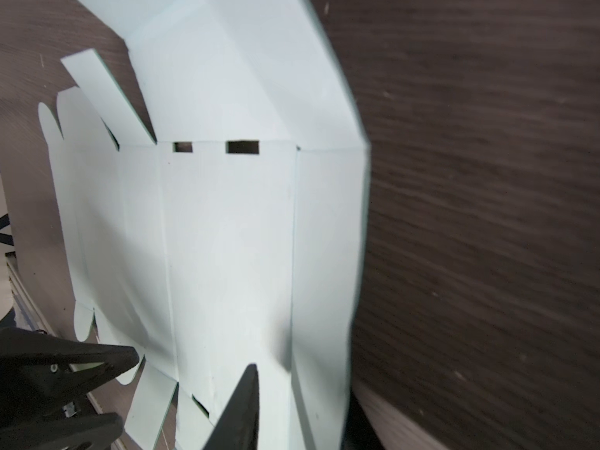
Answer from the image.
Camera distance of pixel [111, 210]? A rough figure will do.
17cm
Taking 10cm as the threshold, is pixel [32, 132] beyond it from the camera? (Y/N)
Y
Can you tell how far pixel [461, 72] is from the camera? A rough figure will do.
7cm
